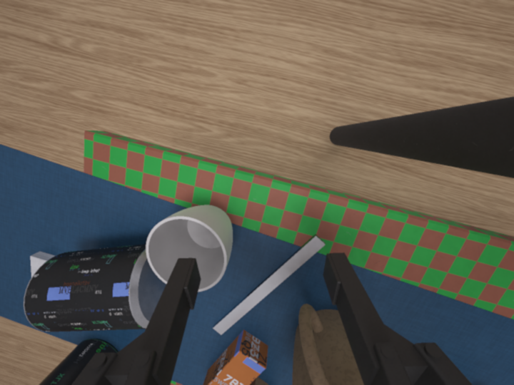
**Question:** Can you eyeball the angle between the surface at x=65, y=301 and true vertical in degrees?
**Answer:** 70

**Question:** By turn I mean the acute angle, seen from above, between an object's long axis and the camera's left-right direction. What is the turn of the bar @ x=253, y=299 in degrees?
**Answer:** 49

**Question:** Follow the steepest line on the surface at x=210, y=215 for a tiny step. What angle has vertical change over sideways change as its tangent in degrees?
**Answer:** 84

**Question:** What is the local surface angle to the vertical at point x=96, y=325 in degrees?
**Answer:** 68

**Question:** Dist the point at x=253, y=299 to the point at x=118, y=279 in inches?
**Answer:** 5.2

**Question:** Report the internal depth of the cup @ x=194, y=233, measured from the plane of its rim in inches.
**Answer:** 2.1

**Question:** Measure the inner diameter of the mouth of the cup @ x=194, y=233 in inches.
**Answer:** 2.5

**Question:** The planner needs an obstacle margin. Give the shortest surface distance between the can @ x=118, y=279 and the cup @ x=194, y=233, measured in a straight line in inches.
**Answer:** 0.4

